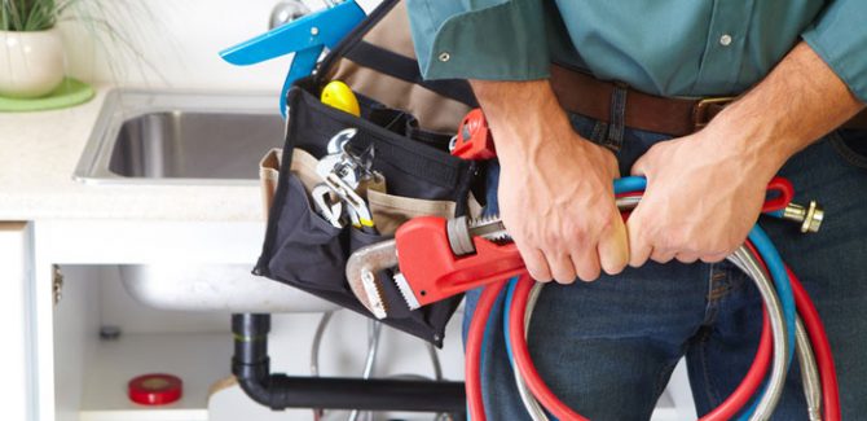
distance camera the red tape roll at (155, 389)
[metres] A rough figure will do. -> approx. 2.2 metres
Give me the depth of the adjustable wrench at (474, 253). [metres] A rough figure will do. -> approx. 1.6 metres
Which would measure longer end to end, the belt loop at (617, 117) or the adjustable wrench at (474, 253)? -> the adjustable wrench
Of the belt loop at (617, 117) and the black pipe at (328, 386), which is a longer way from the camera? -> the black pipe
